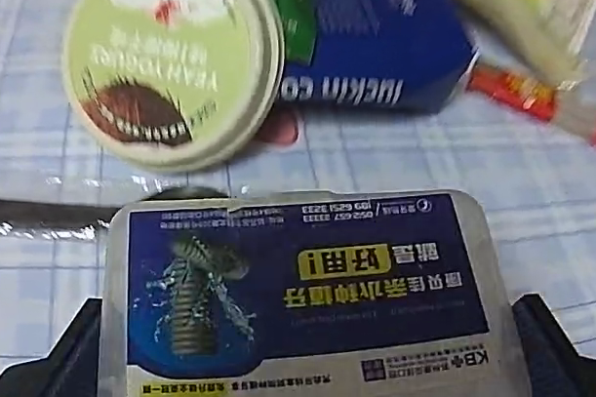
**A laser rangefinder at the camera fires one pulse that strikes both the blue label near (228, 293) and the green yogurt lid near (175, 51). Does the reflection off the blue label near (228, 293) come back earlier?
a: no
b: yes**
b

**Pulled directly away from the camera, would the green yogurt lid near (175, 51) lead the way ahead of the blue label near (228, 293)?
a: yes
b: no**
a

